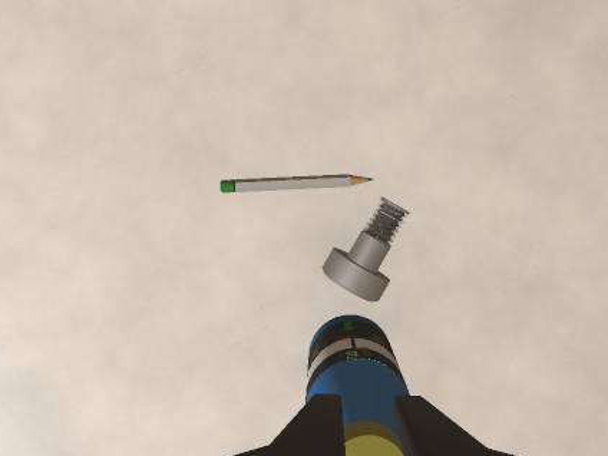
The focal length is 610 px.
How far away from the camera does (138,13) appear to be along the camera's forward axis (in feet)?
1.183

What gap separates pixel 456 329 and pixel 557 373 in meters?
0.068

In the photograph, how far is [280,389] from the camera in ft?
1.249

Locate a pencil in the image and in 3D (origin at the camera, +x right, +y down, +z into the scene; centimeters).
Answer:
(290, 182), at (-0.8, -2.7, 36.1)

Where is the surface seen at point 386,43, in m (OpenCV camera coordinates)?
(0.050, -0.111, 0.358)

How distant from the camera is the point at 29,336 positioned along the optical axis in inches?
15.03

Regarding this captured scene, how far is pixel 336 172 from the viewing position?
1.203 ft

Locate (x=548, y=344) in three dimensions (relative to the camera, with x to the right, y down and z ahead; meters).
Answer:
(0.151, 0.072, 0.373)

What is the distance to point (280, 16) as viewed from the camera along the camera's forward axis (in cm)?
35.8

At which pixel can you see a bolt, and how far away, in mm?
(366, 255), 342 mm

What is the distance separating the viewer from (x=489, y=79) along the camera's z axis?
0.358m

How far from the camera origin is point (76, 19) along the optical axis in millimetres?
362

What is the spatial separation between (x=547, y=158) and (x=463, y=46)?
0.085 meters

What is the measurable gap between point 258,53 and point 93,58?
0.099 m

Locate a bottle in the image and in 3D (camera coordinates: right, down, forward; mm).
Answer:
(362, 386), at (25, 68, 265)

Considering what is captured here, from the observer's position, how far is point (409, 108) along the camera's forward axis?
361mm
